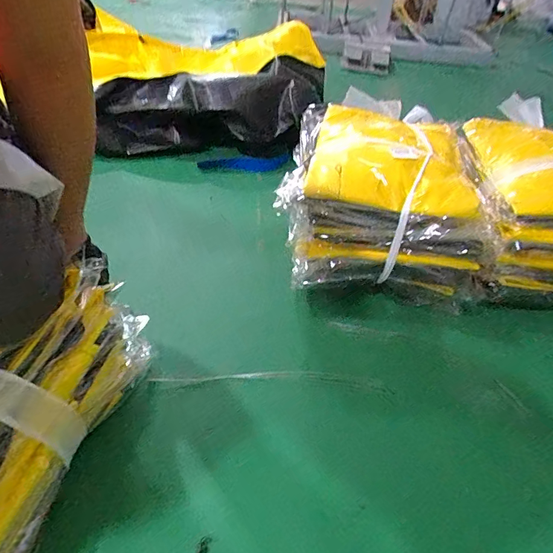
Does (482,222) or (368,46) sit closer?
(482,222)

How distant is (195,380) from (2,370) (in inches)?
9.28

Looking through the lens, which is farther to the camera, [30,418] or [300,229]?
[300,229]

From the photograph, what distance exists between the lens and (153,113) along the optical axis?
0.897 meters

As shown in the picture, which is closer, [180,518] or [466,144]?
[180,518]

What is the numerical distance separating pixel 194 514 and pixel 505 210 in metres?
0.552

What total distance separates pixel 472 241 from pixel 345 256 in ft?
0.571

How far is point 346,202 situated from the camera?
0.557 m

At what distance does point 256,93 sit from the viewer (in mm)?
926

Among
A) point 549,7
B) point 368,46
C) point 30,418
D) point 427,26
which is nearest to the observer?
point 30,418

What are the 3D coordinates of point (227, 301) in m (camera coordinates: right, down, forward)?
(-0.084, 0.043, 0.726)

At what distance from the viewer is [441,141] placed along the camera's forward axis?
0.642 meters

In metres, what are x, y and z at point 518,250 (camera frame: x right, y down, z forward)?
(0.337, -0.037, 0.584)

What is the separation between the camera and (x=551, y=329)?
633 mm

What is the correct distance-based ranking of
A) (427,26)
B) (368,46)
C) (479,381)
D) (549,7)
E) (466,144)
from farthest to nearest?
(549,7) → (427,26) → (368,46) → (466,144) → (479,381)

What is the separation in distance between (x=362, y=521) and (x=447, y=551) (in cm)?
8.5

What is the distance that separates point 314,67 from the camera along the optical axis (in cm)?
106.6

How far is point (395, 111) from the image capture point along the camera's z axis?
0.724 metres

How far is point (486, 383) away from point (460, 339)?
7.7cm

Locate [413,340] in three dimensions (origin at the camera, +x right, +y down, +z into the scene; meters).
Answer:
(0.201, 0.094, 0.615)

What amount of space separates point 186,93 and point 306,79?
11.14 inches

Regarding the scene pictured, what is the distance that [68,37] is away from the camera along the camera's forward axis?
342 millimetres

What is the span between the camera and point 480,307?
63.5 cm
